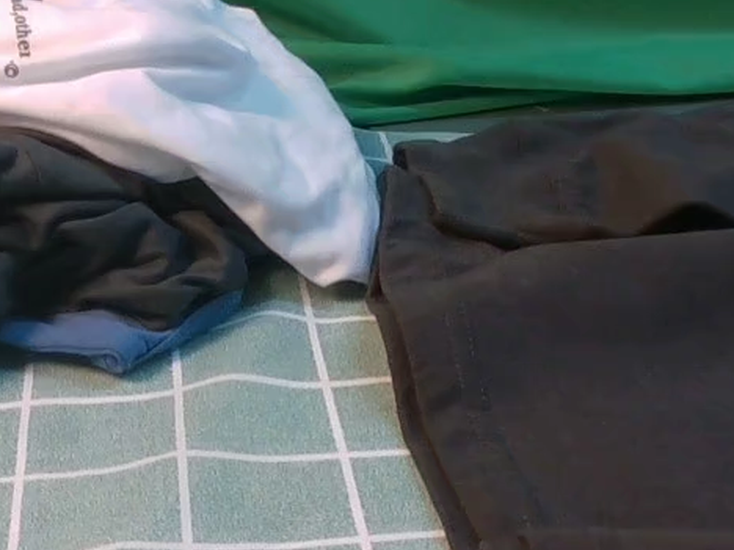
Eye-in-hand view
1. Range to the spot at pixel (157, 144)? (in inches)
Approx. 17.8 in.
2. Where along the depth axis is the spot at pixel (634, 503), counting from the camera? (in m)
Approx. 0.392 m.
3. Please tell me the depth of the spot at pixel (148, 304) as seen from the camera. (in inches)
Approx. 17.8 in.
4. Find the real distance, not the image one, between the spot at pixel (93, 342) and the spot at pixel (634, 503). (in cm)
Approx. 17.3 cm.
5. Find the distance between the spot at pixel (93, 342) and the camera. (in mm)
Approx. 443 mm.
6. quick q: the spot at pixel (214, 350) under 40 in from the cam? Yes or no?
Yes.
